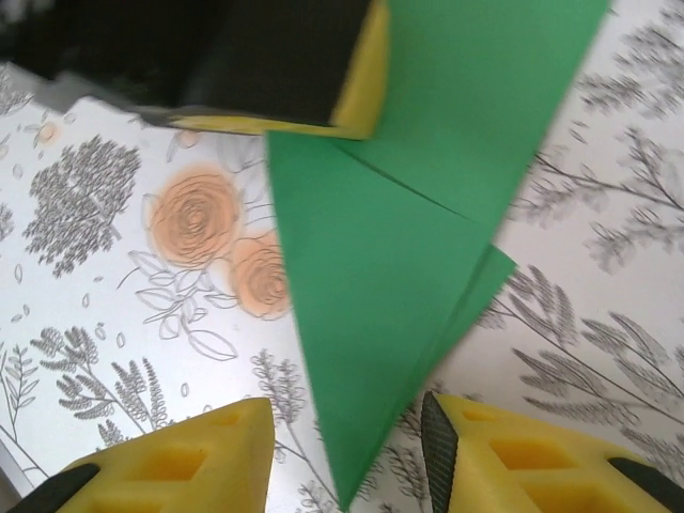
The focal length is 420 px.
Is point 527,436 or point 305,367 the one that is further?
point 305,367

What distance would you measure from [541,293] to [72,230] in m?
0.186

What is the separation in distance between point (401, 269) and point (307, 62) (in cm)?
7.0

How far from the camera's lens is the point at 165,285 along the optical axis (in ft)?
0.525

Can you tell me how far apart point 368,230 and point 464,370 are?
0.180ft

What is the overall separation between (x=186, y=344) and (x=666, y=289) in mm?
155

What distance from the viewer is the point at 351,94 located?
0.106 metres

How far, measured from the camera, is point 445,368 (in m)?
0.128

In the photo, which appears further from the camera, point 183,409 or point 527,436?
point 183,409

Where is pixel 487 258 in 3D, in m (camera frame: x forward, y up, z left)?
(0.133, -0.001, -0.046)

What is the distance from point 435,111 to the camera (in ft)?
0.483

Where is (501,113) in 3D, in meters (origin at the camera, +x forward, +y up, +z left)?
(0.143, 0.049, -0.054)

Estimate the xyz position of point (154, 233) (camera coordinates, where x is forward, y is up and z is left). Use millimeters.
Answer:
(167, 9, 77)

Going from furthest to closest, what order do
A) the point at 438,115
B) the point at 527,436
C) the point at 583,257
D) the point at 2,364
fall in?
the point at 2,364
the point at 438,115
the point at 583,257
the point at 527,436

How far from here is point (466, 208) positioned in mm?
138

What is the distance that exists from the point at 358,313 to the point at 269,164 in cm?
6.8

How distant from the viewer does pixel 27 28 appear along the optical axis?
7.4cm

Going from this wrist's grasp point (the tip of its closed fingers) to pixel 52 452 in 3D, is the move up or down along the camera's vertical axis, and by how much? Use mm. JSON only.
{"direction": "down", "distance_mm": 37}

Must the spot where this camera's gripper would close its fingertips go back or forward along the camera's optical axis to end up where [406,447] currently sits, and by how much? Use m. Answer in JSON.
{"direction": "forward", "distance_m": 0.032}

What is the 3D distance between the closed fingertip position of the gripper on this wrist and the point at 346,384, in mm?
40

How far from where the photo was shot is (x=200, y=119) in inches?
3.72

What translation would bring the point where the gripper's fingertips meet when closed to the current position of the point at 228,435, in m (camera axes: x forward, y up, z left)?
(-0.021, 0.005, 0.021)

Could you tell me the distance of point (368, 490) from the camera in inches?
4.92

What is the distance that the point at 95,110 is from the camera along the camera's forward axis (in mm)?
192

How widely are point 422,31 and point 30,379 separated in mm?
204

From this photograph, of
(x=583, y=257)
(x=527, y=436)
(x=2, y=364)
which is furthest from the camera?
(x=2, y=364)

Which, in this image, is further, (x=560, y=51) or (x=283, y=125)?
(x=560, y=51)
